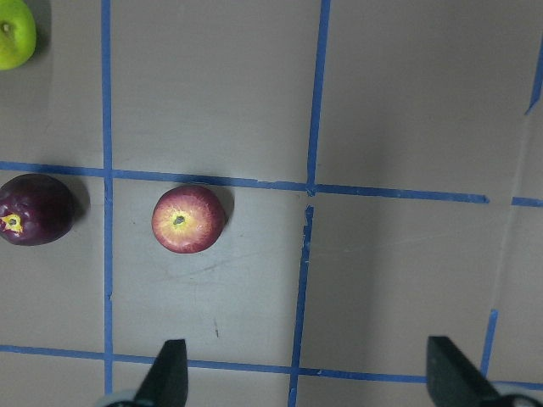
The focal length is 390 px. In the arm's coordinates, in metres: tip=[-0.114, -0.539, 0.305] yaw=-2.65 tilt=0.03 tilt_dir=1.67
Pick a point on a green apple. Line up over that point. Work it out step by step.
Green apple: at (13, 31)
Spot straight below the gripper: (288, 217)
Gap right in the picture ≈ -0.274 m
Gap up in the picture ≈ 0.204 m
Picture right, in the arm's axes = (cos(yaw), sin(yaw)) = (cos(-2.65), sin(-2.65)) = (-0.882, -0.472)
Picture up, in the arm's axes = (-sin(yaw), cos(yaw)) = (0.472, -0.882)
Move = gap right × picture right + gap up × picture up = -0.274 × (-0.882, -0.472) + 0.204 × (0.472, -0.882) = (0.338, -0.051) m
New position = tip + move = (-0.114, -0.539) + (0.338, -0.051) = (0.224, -0.590) m
Length of the move = √(0.338² + (-0.051)²) = 0.342 m
Lined up already (within 0.02 m)? 0.342 ≥ 0.02, so no
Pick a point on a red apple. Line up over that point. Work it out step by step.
Red apple: at (188, 220)
Spot straight below the gripper: (288, 217)
Gap right in the picture ≈ -0.105 m
Gap up in the picture ≈ 0.010 m
Picture right, in the arm's axes = (cos(yaw), sin(yaw)) = (cos(-2.65), sin(-2.65)) = (-0.882, -0.472)
Picture up, in the arm's axes = (-sin(yaw), cos(yaw)) = (0.472, -0.882)
Move = gap right × picture right + gap up × picture up = -0.105 × (-0.882, -0.472) + 0.010 × (0.472, -0.882) = (0.097, 0.041) m
New position = tip + move = (-0.114, -0.539) + (0.097, 0.041) = (-0.017, -0.498) m
Length of the move = √(0.097² + 0.041²) = 0.105 m
Lined up already (within 0.02 m)? 0.105 ≥ 0.02, so no
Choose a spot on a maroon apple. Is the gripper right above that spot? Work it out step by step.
Maroon apple: at (33, 209)
Spot straight below the gripper: (288, 217)
Gap right in the picture ≈ -0.262 m
Gap up in the picture ≈ 0.025 m
Picture right, in the arm's axes = (cos(yaw), sin(yaw)) = (cos(-2.65), sin(-2.65)) = (-0.882, -0.472)
Picture up, in the arm's axes = (-sin(yaw), cos(yaw)) = (0.472, -0.882)
Move = gap right × picture right + gap up × picture up = -0.262 × (-0.882, -0.472) + 0.025 × (0.472, -0.882) = (0.243, 0.102) m
New position = tip + move = (-0.114, -0.539) + (0.243, 0.102) = (0.129, -0.437) m
Length of the move = √(0.243² + 0.102²) = 0.264 m
Lined up (within 0.02 m)? 0.264 ≥ 0.02, so no
